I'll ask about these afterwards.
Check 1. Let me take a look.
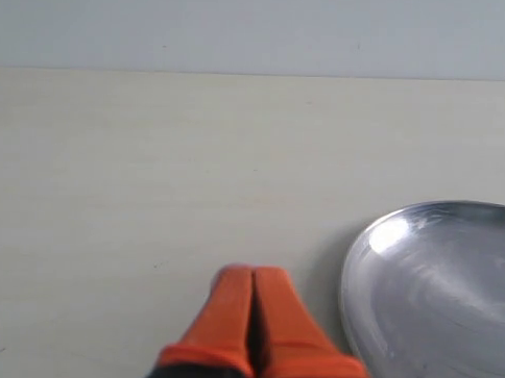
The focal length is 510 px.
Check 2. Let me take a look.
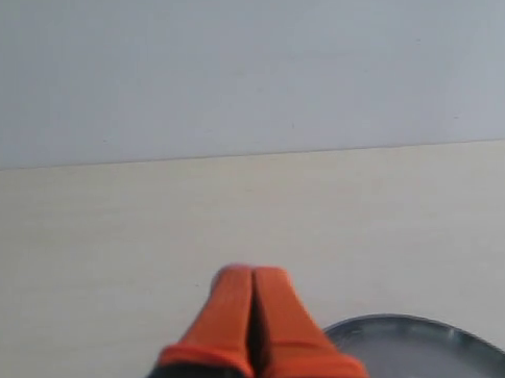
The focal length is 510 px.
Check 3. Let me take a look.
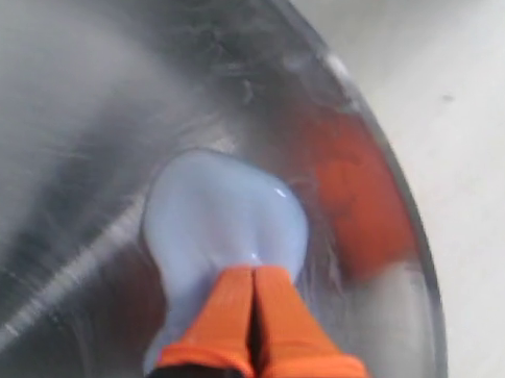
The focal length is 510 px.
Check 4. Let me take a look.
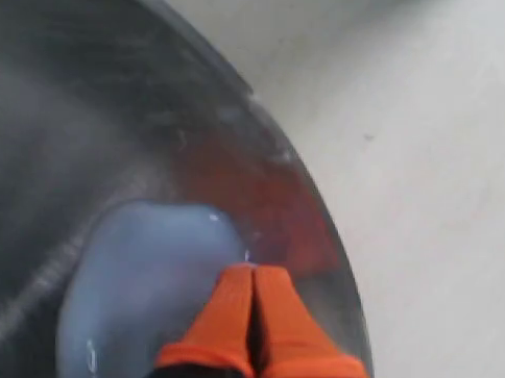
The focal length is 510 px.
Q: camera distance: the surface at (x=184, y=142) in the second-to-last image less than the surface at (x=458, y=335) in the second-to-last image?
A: Yes
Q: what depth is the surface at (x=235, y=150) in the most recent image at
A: ~12.5 centimetres
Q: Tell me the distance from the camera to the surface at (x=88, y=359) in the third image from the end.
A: ~44.3 centimetres
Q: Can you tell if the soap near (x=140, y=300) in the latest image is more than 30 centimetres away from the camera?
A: No
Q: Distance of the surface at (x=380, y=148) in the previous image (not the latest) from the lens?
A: ~13.3 centimetres
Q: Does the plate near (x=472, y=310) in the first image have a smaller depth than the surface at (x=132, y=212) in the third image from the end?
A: Yes
